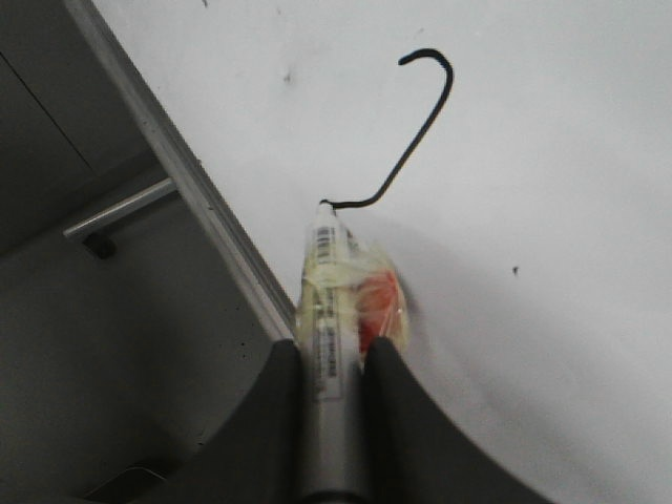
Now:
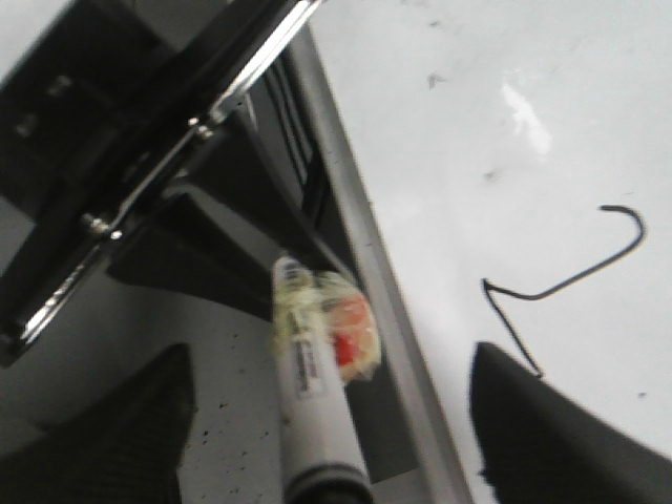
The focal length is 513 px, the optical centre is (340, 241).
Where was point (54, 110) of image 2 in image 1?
moved
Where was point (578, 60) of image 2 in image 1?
out of view
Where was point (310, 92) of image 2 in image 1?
[108, 67]
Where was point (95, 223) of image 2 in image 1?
moved
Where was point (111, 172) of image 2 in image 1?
moved
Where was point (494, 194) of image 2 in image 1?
[300, 98]
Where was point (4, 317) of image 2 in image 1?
moved
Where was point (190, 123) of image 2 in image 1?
moved
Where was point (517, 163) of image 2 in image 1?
[308, 50]
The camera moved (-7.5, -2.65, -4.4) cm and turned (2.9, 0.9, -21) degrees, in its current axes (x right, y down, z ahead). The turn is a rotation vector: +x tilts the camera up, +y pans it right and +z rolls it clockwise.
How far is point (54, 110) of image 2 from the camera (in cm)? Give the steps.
In image 1: it moved, so can't triangulate
Depth: about 13.3 cm
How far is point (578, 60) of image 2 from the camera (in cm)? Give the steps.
In image 1: out of view, so can't triangulate
Depth: about 23.8 cm
